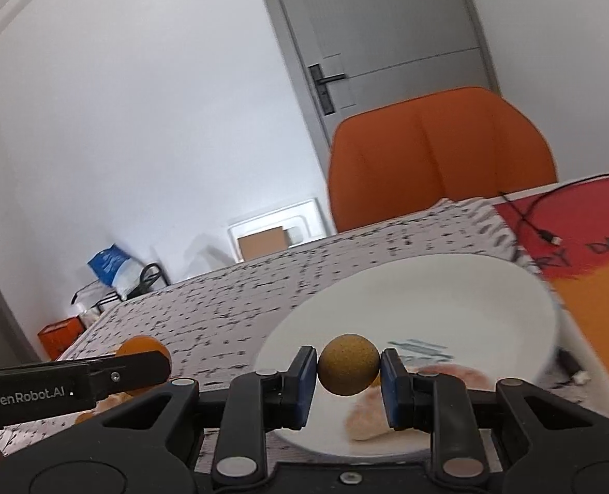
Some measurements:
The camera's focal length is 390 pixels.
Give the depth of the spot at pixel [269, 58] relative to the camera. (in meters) Approximately 1.568 meters.
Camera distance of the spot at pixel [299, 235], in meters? Approximately 1.822 meters.
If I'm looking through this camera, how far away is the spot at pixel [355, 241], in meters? Approximately 0.508 meters.
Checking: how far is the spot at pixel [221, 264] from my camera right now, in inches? Approximately 71.2 inches.
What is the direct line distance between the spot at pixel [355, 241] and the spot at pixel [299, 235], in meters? Approximately 1.317 meters.
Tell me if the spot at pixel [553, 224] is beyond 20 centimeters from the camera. Yep.
